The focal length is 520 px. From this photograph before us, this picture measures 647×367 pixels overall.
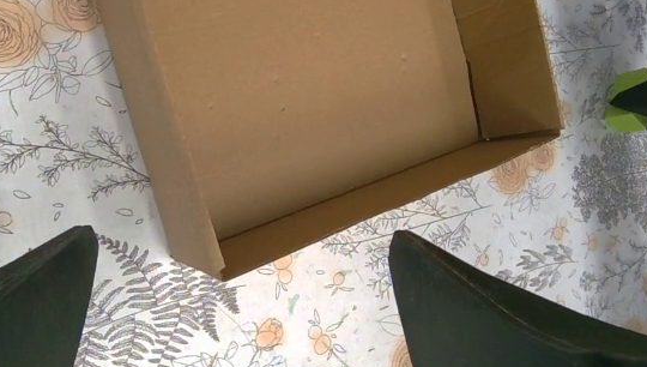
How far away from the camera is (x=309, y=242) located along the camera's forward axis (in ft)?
0.836

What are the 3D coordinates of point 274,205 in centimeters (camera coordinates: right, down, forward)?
(-3.0, 1.3, 31.0)

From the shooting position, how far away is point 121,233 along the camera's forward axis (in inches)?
10.27

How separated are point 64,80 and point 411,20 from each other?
9.49 inches

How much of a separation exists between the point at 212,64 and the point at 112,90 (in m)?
0.060

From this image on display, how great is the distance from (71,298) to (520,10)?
337 millimetres

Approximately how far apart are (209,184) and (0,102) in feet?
0.377

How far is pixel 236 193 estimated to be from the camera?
0.297m

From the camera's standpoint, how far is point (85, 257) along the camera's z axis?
13.2cm

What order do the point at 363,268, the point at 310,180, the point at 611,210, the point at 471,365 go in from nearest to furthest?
the point at 471,365, the point at 310,180, the point at 363,268, the point at 611,210

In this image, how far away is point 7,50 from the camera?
232mm

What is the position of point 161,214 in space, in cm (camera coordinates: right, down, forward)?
(-8.8, 1.7, 26.9)

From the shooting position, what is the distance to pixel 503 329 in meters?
0.089

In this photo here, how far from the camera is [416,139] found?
0.374 metres

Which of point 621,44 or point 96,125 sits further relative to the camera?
point 621,44

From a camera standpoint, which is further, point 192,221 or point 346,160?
point 346,160

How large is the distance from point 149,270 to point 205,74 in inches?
4.49

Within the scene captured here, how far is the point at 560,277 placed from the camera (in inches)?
18.00

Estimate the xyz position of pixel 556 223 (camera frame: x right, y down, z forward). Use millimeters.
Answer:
(191, 33, 457)

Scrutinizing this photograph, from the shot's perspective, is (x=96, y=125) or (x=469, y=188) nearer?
(x=96, y=125)

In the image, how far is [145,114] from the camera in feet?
0.797

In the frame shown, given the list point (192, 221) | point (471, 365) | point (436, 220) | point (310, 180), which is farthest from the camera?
point (436, 220)

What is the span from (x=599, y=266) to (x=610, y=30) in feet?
0.710
